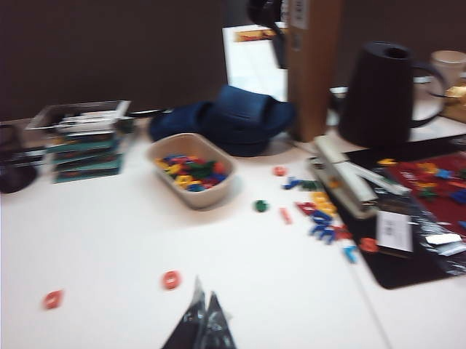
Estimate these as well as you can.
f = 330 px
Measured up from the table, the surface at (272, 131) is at 0.06 m.
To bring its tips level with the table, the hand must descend 0.29 m.
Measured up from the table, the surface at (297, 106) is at 0.07 m.
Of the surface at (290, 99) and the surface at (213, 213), the surface at (290, 99) is higher.
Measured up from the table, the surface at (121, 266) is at 0.00 m.
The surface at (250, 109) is 0.09 m above the table.
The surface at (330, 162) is 0.05 m above the table.
